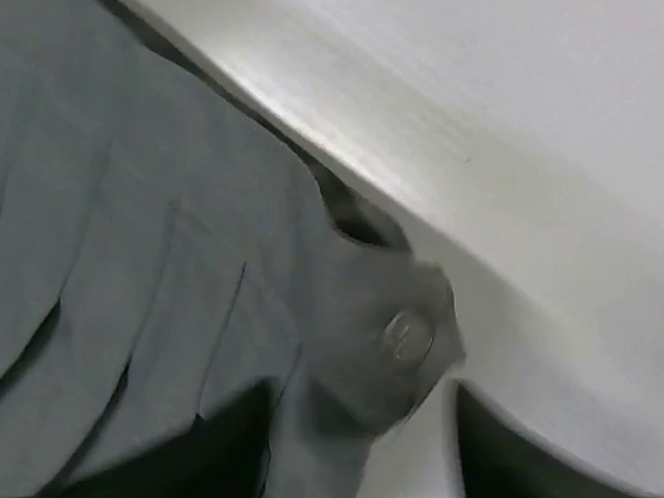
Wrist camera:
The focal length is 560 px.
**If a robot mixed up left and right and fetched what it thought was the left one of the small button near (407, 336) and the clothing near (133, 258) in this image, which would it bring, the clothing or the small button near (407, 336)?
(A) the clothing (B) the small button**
B

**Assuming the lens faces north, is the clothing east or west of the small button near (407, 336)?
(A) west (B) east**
A

